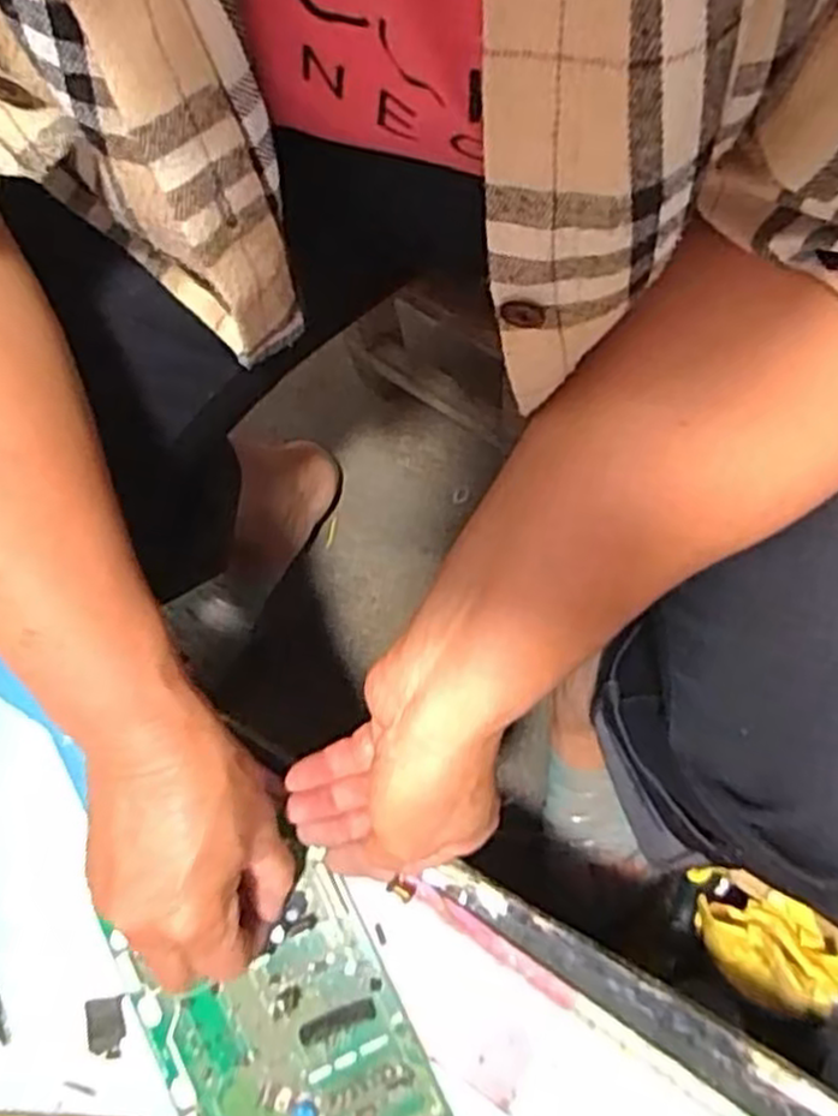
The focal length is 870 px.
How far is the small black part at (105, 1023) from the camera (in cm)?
40.7
